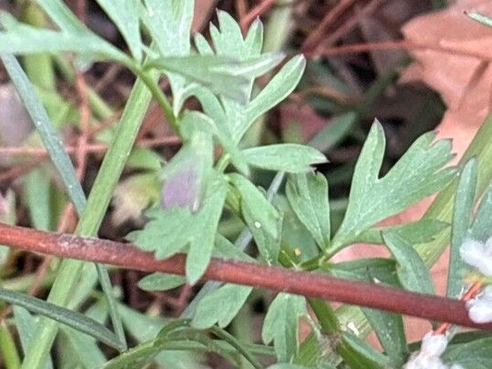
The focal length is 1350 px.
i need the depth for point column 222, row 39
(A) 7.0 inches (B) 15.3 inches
(A)
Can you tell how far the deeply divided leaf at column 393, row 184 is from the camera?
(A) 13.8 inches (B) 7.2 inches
(B)
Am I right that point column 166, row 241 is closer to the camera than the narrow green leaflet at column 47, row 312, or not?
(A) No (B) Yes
(B)
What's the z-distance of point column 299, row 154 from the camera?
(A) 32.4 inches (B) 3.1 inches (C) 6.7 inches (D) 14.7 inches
(C)
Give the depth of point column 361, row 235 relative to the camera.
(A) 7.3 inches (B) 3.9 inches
(A)
